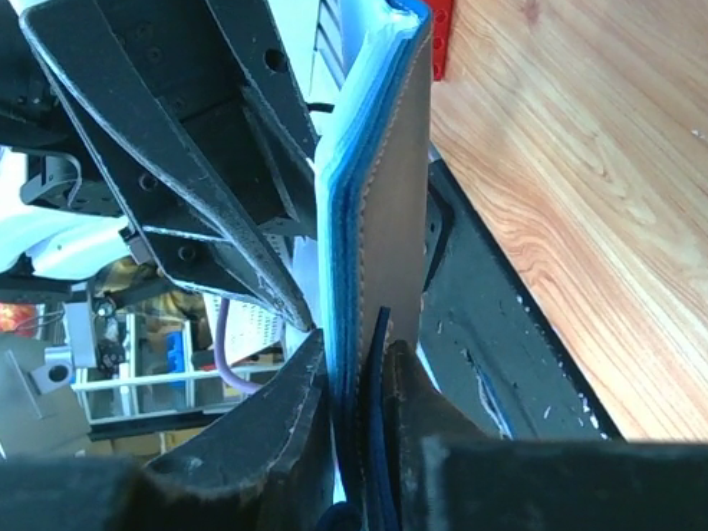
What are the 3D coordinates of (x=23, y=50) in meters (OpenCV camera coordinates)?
(-0.133, -0.087, 0.256)

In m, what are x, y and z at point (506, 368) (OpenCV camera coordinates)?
(0.086, 0.058, 0.343)

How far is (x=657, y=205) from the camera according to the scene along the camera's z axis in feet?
0.746

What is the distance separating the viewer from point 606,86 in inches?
9.89

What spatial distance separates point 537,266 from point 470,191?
8.3 cm

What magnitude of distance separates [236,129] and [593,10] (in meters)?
0.161

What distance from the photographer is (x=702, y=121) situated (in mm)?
205

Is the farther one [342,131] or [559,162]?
[559,162]

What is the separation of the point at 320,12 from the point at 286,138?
1.810ft

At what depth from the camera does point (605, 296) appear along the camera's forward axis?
25.9 centimetres

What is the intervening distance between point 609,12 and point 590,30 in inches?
0.52

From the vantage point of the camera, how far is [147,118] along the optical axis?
19.1 cm

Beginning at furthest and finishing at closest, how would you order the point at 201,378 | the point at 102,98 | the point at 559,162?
the point at 201,378 → the point at 559,162 → the point at 102,98

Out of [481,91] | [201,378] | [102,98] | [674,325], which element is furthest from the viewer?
[201,378]

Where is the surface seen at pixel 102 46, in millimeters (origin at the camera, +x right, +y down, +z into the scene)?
(-75, -66, 189)

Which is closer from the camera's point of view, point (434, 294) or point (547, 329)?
point (547, 329)

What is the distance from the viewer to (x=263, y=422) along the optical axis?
0.295 feet

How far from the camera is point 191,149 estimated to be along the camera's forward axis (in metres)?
0.191

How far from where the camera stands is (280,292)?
0.605 feet

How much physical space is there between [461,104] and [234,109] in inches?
8.01

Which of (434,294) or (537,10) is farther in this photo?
(434,294)

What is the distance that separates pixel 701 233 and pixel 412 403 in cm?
16.2

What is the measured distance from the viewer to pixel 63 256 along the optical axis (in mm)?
507
